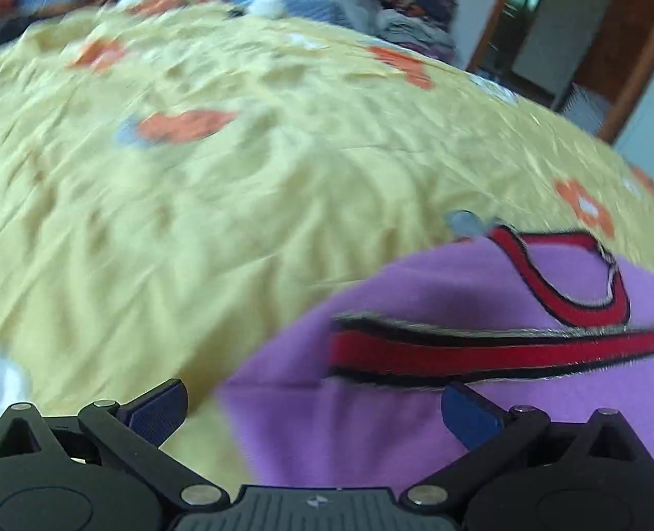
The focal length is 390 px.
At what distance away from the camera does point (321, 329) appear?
0.559 ft

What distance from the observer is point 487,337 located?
0.636 ft

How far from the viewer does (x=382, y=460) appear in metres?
0.14

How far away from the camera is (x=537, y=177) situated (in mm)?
378

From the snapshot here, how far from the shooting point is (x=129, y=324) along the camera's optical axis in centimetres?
15.8

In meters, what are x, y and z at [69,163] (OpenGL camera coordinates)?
(-0.171, 0.072, -0.211)

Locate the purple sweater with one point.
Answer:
(553, 412)

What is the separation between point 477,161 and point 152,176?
0.959 feet

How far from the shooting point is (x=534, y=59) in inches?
125.64

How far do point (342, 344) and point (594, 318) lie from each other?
21.0cm

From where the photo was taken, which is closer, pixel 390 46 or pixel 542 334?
pixel 542 334

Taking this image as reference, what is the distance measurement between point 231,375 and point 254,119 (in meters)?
0.21

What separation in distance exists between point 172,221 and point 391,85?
34.3 cm

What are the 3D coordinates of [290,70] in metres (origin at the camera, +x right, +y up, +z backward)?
(-0.038, 0.209, -0.374)

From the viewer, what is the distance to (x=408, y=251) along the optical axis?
235 mm

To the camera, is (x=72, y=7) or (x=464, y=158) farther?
(x=72, y=7)

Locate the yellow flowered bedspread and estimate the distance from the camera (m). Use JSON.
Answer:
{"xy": [165, 195], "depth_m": 0.213}

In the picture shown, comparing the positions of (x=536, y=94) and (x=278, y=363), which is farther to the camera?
(x=536, y=94)

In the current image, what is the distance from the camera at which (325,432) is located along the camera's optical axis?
0.14m
